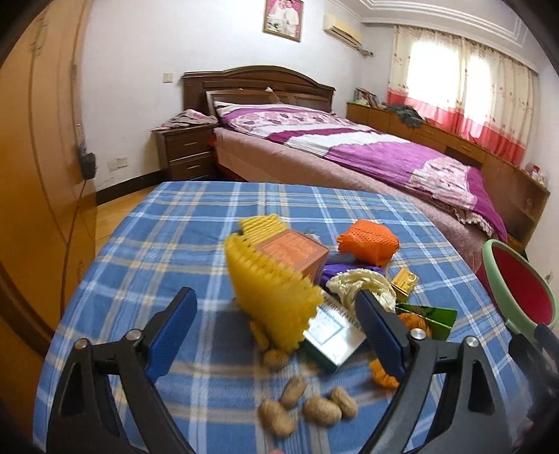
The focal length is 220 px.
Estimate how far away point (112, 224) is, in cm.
120.8
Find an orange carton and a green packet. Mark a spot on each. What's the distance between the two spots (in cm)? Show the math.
Orange carton: pixel (297, 254), depth ≈ 16.4 cm
Green packet: pixel (429, 318), depth ≈ 14.6 cm
Difference in the image plane ≈ 13.7 cm
Depth difference = 16.4 − 14.6 = 1.8 cm
Straight-line distance = √(difference in the image plane² + depth difference²) = √(13.7² + 1.8²) = 13.8 cm
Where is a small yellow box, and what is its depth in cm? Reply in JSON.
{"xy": [405, 283], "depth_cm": 20.4}
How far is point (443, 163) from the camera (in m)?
1.140
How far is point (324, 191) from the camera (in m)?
0.419
